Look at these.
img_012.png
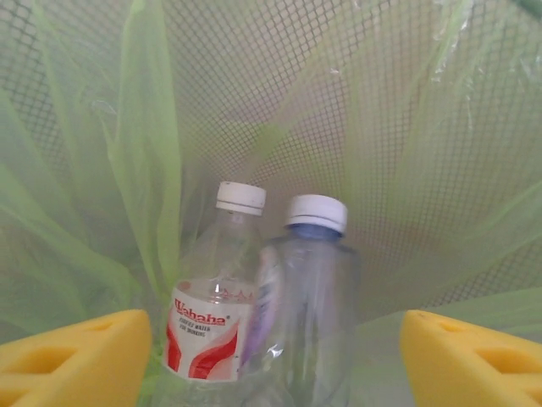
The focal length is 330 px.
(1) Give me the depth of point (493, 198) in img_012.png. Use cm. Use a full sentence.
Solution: Looking through the camera, point (493, 198) in img_012.png is about 13.5 cm away.
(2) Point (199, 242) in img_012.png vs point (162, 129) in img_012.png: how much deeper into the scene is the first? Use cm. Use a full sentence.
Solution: Point (199, 242) in img_012.png is more remote from the camera than point (162, 129) in img_012.png by 6.8 cm.
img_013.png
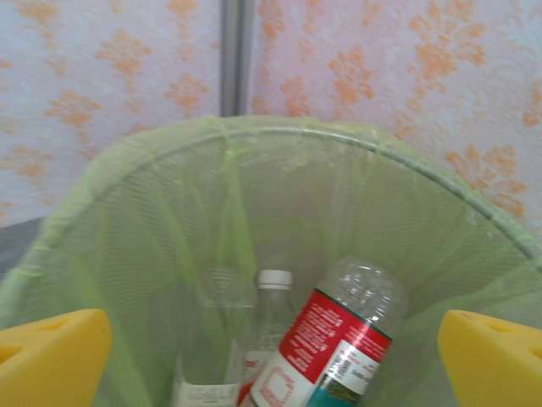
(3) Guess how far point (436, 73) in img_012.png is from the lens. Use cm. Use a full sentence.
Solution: Judging by eye, point (436, 73) in img_012.png is 12.4 cm from the camera.
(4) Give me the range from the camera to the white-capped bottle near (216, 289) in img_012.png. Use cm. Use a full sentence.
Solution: The white-capped bottle near (216, 289) in img_012.png has a depth from the camera of 19.7 cm.
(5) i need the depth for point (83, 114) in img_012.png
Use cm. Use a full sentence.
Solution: The picture puts point (83, 114) in img_012.png at a depth of 12.7 cm.
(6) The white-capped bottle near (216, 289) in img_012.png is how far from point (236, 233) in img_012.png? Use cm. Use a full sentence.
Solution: Going straight from point (236, 233) in img_012.png to the white-capped bottle near (216, 289) in img_012.png covers 3.7 cm.
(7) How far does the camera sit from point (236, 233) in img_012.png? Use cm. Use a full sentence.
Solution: Point (236, 233) in img_012.png lies at roughly 21.6 cm from the camera.
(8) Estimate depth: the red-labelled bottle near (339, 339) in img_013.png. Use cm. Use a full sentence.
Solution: In camera coordinates, the red-labelled bottle near (339, 339) in img_013.png has a depth of 22.4 cm.
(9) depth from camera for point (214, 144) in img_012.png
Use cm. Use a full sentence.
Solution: Point (214, 144) in img_012.png appears at a camera distance of 17.3 cm.
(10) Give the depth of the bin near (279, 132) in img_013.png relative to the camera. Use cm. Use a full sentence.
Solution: Measured from the camera, the bin near (279, 132) in img_013.png is 22.4 cm away.
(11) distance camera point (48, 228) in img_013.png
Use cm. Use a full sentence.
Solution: The range from the camera to point (48, 228) in img_013.png is 14.7 cm.
